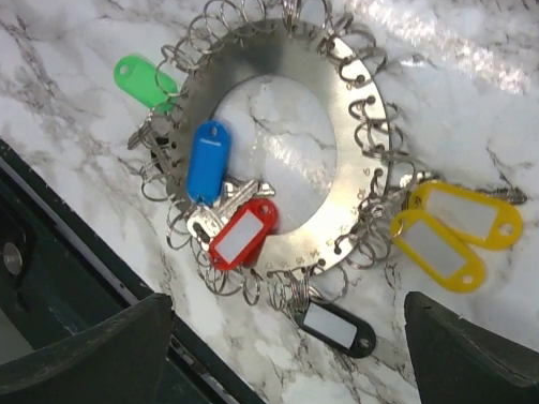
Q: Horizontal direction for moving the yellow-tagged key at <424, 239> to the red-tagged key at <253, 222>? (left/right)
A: Left.
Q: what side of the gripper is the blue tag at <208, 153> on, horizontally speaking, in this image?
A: Left.
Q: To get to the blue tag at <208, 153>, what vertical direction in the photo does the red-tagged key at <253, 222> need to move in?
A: Up.
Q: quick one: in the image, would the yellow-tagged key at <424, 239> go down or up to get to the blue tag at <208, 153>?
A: Up.
